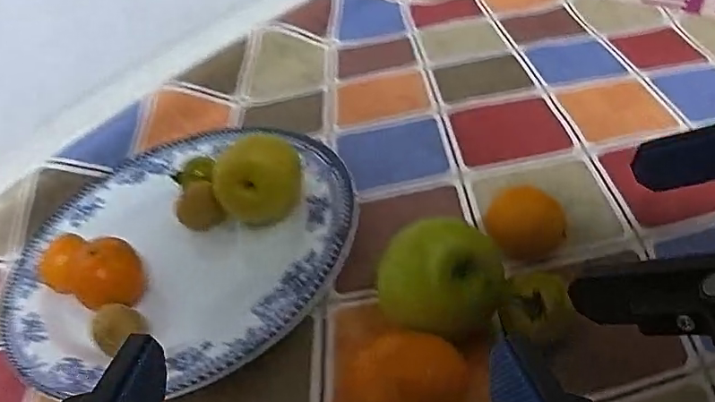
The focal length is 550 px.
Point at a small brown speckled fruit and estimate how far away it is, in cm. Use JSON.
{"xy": [116, 320], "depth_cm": 24.3}
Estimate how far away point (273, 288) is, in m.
0.26
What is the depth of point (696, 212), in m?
0.23
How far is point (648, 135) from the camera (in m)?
0.29
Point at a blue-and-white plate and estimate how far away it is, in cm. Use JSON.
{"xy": [230, 287], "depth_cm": 27.3}
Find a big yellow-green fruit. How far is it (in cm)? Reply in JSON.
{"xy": [260, 170], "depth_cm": 28.6}
